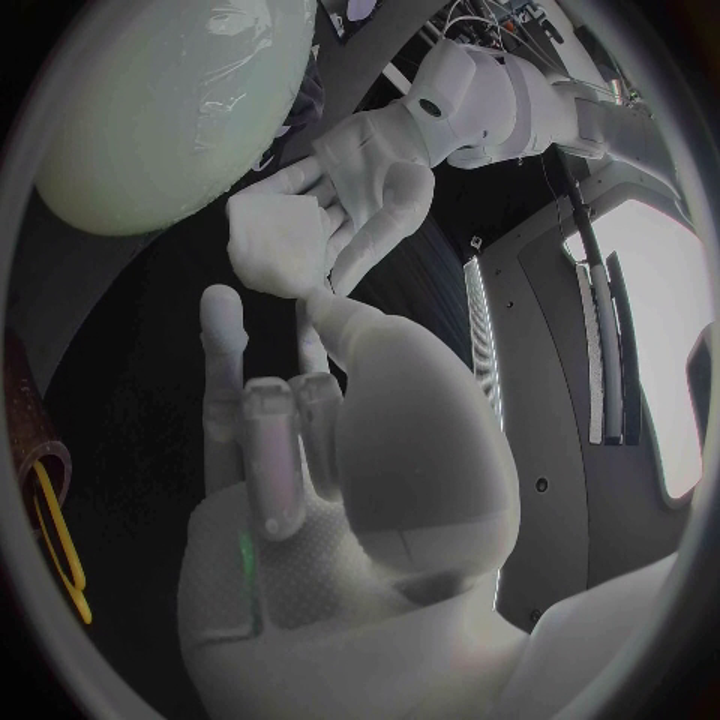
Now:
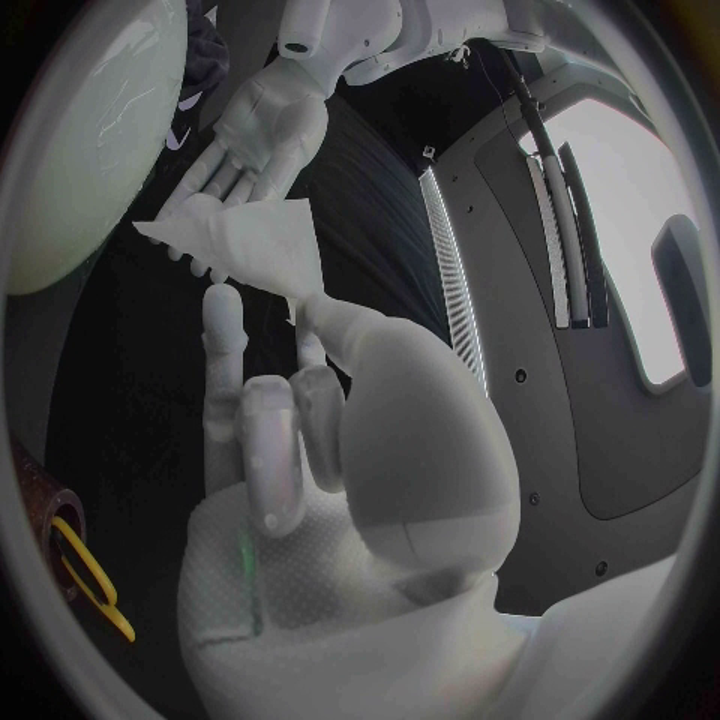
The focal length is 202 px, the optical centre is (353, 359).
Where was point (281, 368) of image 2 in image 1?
hidden
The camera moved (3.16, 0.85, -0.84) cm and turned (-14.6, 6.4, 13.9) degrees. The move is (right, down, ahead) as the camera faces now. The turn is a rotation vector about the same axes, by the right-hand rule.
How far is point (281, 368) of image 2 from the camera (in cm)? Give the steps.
Match in image 1: hidden, so can't triangulate
Depth by eye ≈ 58.9 cm
